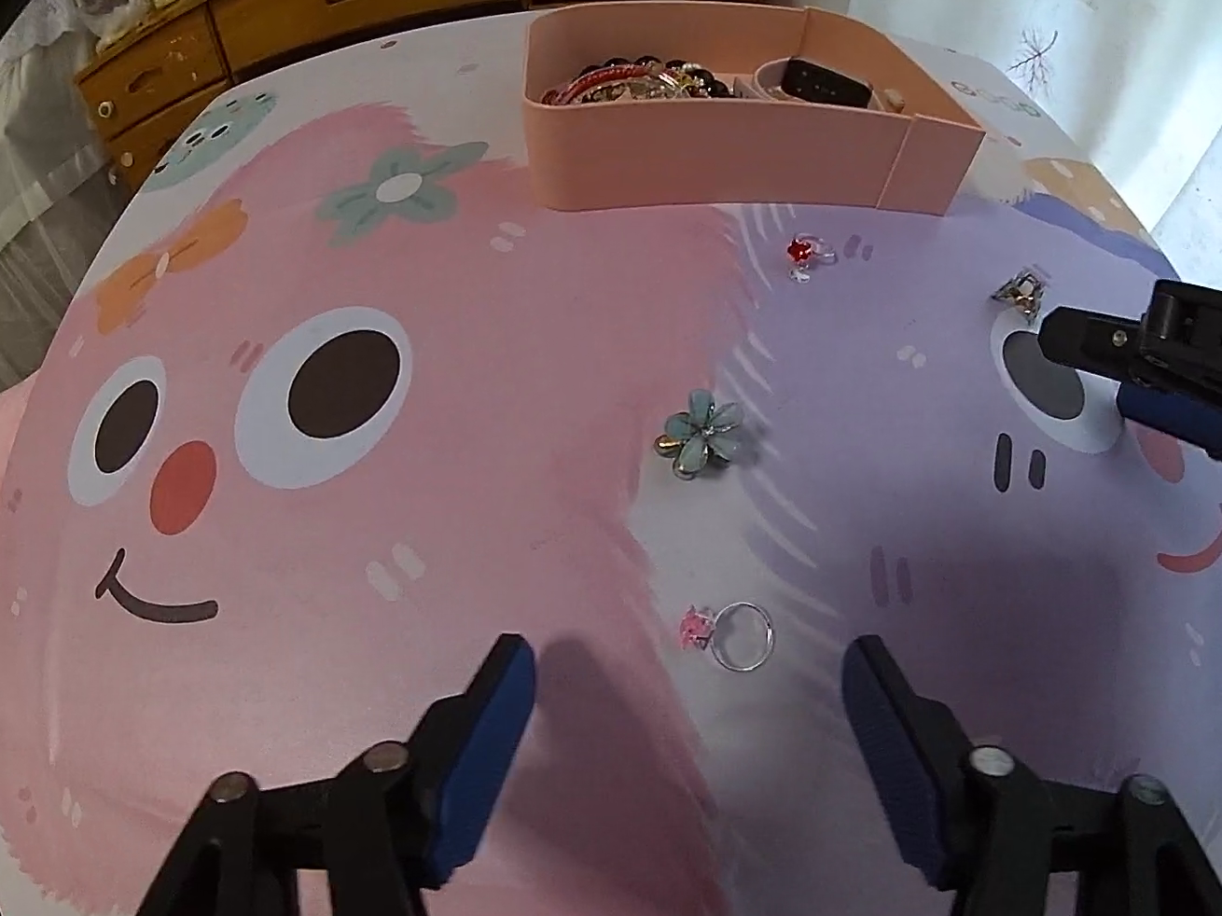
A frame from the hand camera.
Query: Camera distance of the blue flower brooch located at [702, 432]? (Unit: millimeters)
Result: 145 mm
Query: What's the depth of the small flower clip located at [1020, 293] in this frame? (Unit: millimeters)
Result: 187 mm
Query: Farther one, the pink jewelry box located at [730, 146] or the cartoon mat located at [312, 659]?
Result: the pink jewelry box
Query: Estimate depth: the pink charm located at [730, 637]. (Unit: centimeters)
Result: 14 cm
